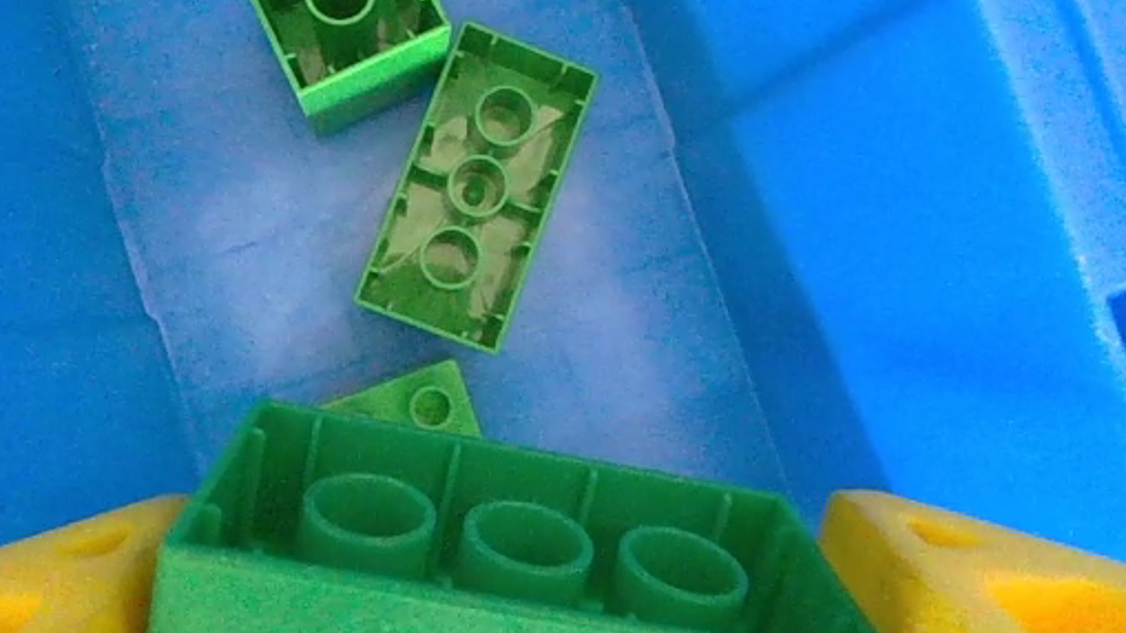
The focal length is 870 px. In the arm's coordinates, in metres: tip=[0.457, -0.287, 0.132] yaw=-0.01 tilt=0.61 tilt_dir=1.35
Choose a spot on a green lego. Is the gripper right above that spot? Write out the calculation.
Green lego: at (503, 594)
Where the gripper would land: (517, 541)
Gap right in the image ≈ -0.004 m
Gap up in the image ≈ 0.000 m
Image right, in the arm's axes = (cos(yaw), sin(yaw)) = (cos(-0.01), sin(-0.01)) = (1.000, -0.010)
Image up, in the arm's axes = (-sin(yaw), cos(yaw)) = (0.010, 1.000)
Move = gap right * image right + gap up * image up = -0.004 * (1.000, -0.010) + 0.000 * (0.010, 1.000) = (-0.004, 0.000) m
New position = tip + move = (0.457, -0.287) + (-0.004, 0.000) = (0.453, -0.287) m
Distance to move = sqrt((-0.004)^2 + 0.000^2) = 0.004 m
Lined up (within 0.02 m)? 0.004 < 0.02, so yes
